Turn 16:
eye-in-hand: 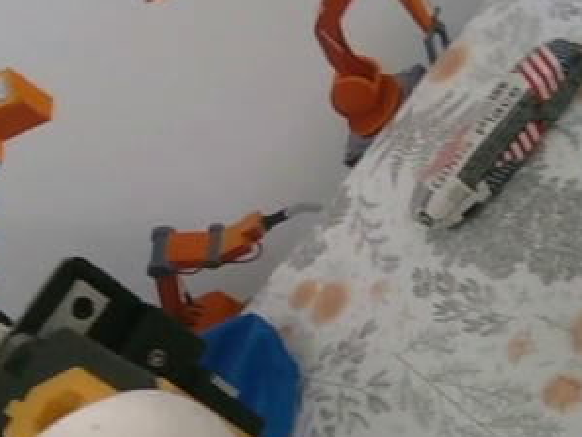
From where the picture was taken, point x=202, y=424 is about 10.2 cm away.
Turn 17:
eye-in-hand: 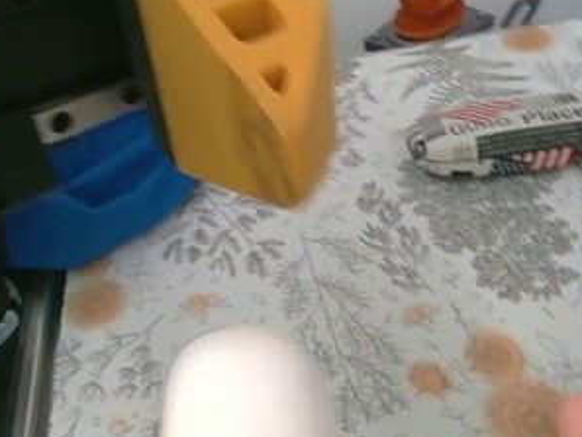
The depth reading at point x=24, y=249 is 48.1 cm.
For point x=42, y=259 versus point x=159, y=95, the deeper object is point x=42, y=259.
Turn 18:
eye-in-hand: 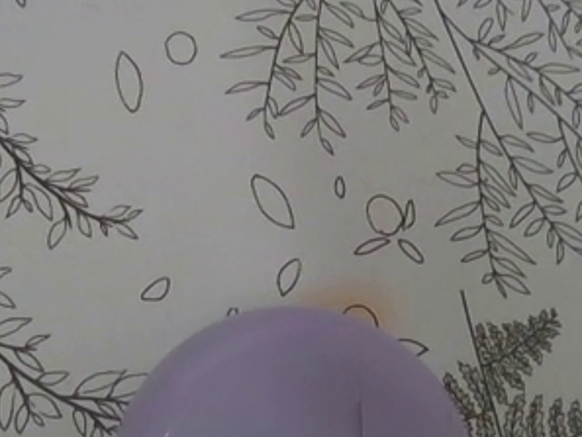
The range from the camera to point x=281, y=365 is 10.1 cm.
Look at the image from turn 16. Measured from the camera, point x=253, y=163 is 76.4 cm away.
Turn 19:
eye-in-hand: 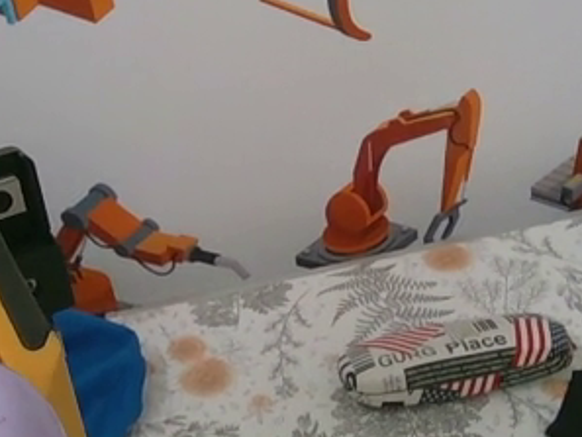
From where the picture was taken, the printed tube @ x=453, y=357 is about 52.5 cm away.
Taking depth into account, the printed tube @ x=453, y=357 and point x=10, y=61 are 41.2 cm apart.
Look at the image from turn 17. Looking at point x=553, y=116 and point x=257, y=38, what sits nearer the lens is point x=257, y=38.
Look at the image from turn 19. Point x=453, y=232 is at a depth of 79.6 cm.
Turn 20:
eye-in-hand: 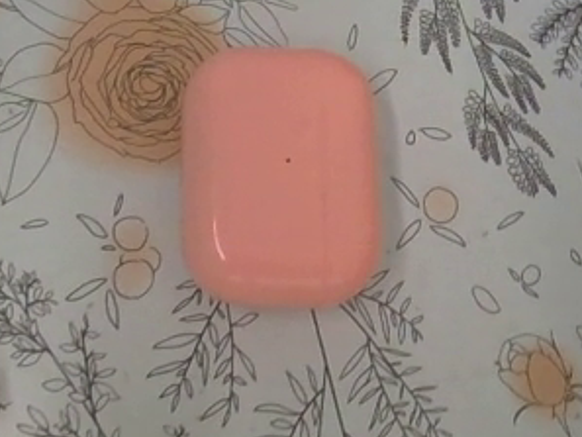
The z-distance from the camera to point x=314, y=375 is 17.9 cm.
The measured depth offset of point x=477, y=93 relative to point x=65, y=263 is 3.1 cm.
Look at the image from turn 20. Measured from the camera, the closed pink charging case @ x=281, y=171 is 16.7 cm away.
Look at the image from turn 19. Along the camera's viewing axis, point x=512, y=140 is 75.7 cm out.
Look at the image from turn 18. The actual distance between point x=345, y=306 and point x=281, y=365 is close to 2.6 cm.
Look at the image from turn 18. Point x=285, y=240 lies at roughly 12.7 cm from the camera.
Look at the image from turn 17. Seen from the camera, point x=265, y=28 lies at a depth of 14.2 cm.
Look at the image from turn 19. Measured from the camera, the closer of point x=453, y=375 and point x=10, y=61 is point x=453, y=375.
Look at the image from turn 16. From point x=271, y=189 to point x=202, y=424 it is 68.1 cm.
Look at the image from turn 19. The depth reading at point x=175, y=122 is 67.3 cm.
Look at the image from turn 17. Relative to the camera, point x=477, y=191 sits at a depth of 52.2 cm.
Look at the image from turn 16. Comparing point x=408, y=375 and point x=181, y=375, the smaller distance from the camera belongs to point x=181, y=375.
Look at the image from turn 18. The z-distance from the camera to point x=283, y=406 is 9.9 cm.
